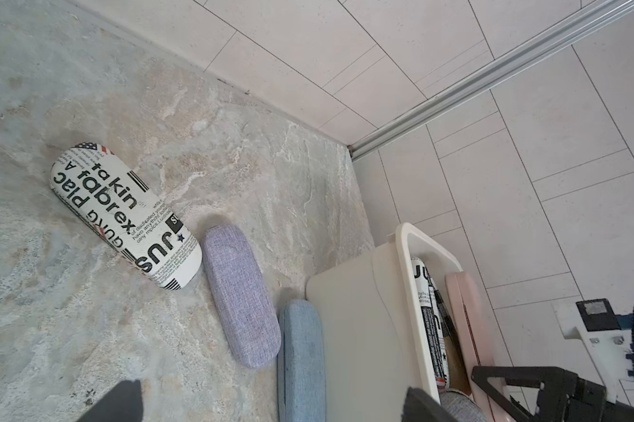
Question: How much does the wrist need to advance for the fingertips to be even with the pink case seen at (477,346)?
(A) 156mm (B) 348mm (C) 104mm (D) 233mm
Answer: D

Question: Exercise: find the lateral displacement from the fingertips to the pink case.
(A) left by 264mm (B) right by 264mm
Answer: B

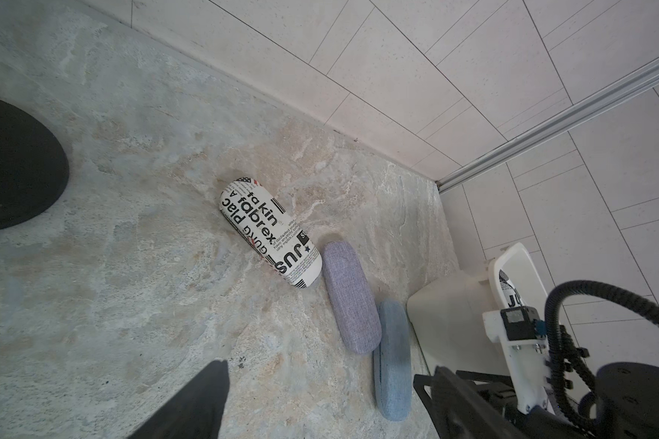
Question: How much does the wrist need to advance for the fingertips to be even with the black round-based stand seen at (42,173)?
(A) 31mm (B) 52mm (C) 88mm (D) 148mm
Answer: D

Question: Exercise: find the lateral displacement from the fingertips to the black round-based stand.
(A) left by 248mm (B) right by 248mm
Answer: A

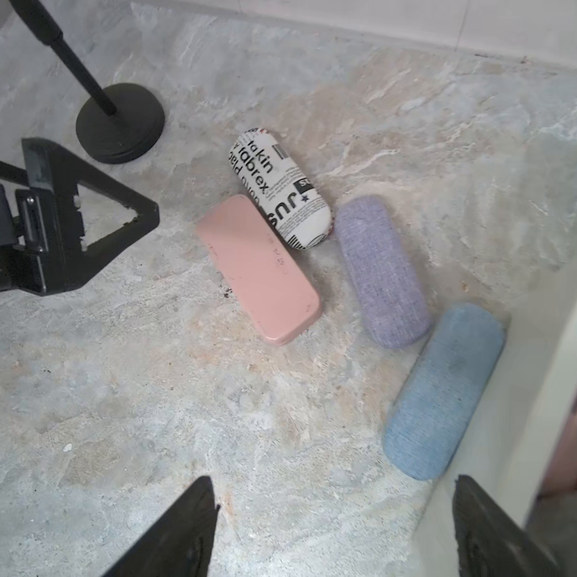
Question: How much does the wrist need to advance for the fingertips to be even with the pink case seen at (274,291)?
(A) 159mm (B) 243mm
Answer: B

Question: Exercise: find the lateral displacement from the fingertips to the pink case seen at (274,291).
(A) left by 59mm (B) right by 59mm
Answer: A

